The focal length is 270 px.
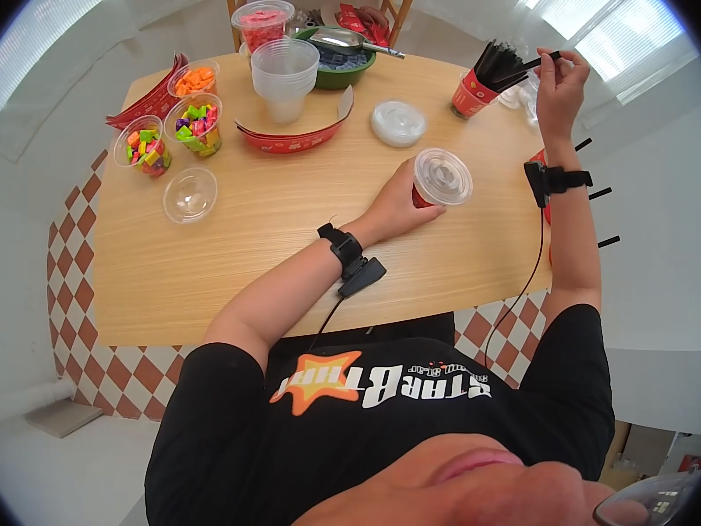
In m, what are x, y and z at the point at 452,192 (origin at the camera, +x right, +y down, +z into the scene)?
(0.147, -0.101, 0.359)

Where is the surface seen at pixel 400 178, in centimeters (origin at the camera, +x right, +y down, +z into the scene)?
(7.2, -12.2, 37.5)

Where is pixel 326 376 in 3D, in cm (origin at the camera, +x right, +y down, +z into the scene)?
(-2.3, 11.1, 24.9)

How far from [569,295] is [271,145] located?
48.4 centimetres

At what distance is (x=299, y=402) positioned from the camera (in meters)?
0.215

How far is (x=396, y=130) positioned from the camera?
17.21 inches

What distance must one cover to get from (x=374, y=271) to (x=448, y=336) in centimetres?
33.0

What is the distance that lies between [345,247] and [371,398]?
0.194 m

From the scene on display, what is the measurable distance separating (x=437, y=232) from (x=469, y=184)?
0.113 m

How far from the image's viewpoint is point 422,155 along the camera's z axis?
1.164ft

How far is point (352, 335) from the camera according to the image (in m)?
0.512

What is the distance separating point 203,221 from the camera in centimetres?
37.7

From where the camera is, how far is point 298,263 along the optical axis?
33.7 cm

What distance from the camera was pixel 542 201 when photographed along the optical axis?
327 millimetres

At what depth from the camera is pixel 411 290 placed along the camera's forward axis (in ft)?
1.371

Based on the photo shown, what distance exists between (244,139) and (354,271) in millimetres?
296

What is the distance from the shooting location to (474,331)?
1236 mm

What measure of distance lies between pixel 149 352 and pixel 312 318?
109.4cm
